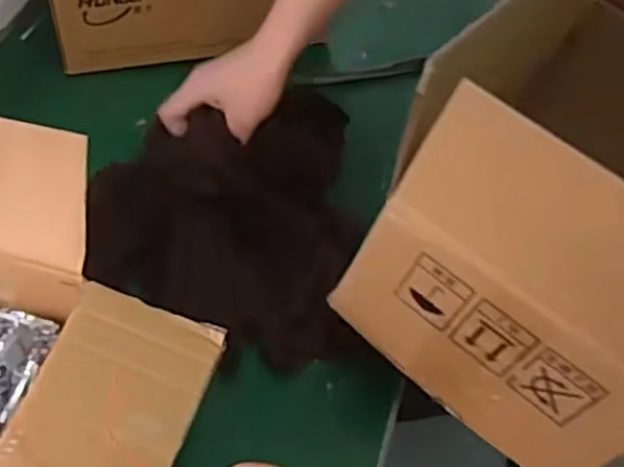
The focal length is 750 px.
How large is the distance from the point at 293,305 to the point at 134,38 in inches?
16.81

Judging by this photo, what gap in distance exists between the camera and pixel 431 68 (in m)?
0.451

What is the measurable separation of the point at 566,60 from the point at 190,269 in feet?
1.390

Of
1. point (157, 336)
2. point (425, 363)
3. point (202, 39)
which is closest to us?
point (157, 336)

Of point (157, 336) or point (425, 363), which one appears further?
point (425, 363)

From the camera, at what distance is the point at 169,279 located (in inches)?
27.64

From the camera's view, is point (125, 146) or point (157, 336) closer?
point (157, 336)

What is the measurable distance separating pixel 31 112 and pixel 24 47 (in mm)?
119

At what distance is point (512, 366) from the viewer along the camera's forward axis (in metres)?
0.547

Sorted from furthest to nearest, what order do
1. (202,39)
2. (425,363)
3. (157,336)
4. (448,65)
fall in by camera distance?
1. (202,39)
2. (425,363)
3. (157,336)
4. (448,65)

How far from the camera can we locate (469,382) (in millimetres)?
584

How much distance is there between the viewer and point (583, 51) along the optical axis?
2.517 ft

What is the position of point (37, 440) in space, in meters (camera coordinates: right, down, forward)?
(-0.176, 0.133, 0.471)

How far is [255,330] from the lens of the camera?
28.04 inches

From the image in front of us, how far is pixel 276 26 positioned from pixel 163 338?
333 mm

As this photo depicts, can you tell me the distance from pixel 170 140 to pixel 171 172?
0.032m

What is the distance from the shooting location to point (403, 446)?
5.843 ft

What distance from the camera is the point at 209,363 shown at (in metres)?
0.532

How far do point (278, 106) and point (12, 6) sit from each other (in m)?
0.537

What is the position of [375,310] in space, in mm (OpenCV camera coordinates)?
(47, 59, 611)

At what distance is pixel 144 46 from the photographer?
3.057 feet

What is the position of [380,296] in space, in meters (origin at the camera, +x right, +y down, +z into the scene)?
(0.050, 0.047, 0.592)

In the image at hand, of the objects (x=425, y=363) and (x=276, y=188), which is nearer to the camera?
(x=425, y=363)
